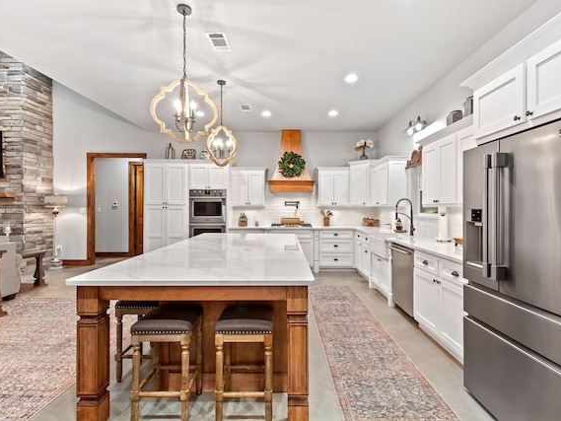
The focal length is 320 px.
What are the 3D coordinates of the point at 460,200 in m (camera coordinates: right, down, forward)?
(1.69, -0.09, 3.03)

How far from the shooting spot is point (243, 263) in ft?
7.06

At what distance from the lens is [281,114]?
5.66 metres

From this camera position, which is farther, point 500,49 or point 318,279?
point 318,279

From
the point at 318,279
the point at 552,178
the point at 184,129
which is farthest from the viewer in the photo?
the point at 318,279

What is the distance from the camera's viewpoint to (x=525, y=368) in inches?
65.8

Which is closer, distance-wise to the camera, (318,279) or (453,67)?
(453,67)

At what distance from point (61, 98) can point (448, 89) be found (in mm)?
7255

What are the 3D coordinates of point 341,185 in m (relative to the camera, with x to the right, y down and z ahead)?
(1.24, -0.50, 6.54)

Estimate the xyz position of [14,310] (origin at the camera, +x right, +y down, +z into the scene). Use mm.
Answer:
(-3348, 1251, 4027)

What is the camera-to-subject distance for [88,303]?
5.70ft

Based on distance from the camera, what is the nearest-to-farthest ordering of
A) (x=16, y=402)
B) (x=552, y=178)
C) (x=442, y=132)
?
(x=552, y=178) < (x=16, y=402) < (x=442, y=132)

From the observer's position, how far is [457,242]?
3.38 metres

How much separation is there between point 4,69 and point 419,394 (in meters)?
8.01

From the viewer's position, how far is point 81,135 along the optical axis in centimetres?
680

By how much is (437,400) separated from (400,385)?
0.82ft

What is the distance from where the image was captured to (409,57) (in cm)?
354

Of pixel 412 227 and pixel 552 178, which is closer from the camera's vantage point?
pixel 552 178

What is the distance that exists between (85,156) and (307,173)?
4720 mm

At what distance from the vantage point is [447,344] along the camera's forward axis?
9.05ft

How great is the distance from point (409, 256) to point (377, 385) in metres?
1.62

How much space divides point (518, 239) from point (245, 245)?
83.9 inches

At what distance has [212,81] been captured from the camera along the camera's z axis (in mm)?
4226
